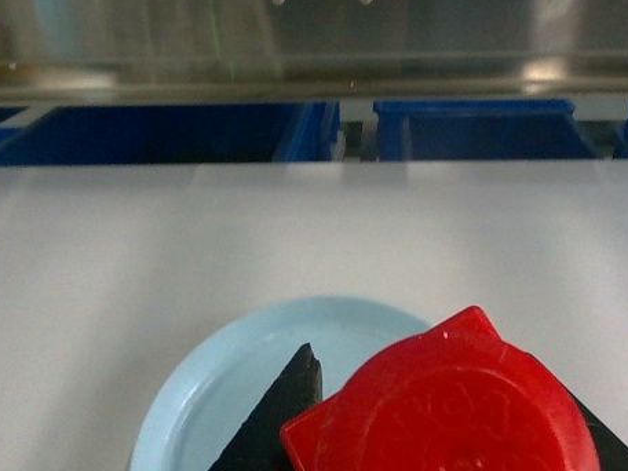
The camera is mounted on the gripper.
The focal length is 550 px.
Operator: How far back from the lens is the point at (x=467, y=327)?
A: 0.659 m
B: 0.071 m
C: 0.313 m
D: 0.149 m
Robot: B
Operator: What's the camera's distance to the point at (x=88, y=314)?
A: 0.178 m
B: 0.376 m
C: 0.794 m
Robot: B
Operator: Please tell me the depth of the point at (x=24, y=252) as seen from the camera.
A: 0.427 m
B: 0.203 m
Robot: A
